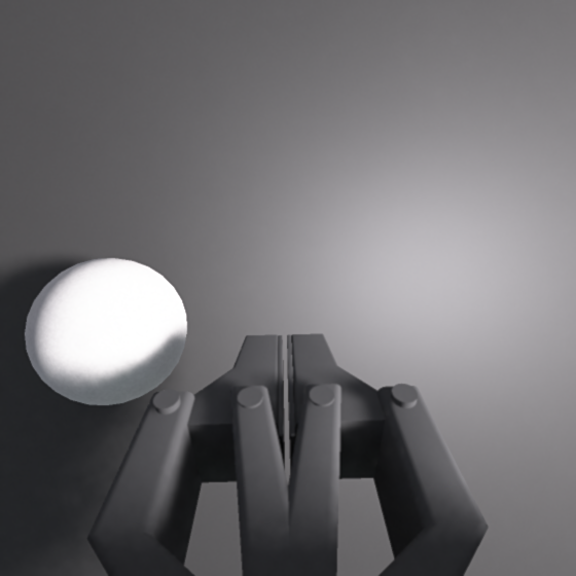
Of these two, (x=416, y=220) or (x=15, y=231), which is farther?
(x=416, y=220)

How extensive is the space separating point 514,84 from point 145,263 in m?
0.177

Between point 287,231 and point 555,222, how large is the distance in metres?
0.131

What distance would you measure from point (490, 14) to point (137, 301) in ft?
0.621

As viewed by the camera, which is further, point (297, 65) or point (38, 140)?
point (297, 65)

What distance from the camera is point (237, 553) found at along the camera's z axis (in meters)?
0.145

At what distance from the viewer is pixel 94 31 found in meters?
0.126

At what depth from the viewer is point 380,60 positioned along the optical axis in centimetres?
15.2

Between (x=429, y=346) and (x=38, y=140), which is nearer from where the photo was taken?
(x=38, y=140)

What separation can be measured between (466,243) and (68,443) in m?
0.175

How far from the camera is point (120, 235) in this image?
0.131 metres

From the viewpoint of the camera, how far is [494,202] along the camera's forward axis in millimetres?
168

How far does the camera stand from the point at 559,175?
0.577 feet

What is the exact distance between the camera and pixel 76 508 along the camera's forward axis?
0.131 meters

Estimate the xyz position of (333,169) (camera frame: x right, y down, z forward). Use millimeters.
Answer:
(18, -47, 149)

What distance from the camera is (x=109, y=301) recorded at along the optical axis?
0.094 m

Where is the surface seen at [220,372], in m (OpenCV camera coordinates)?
(-0.025, 0.032, 0.141)
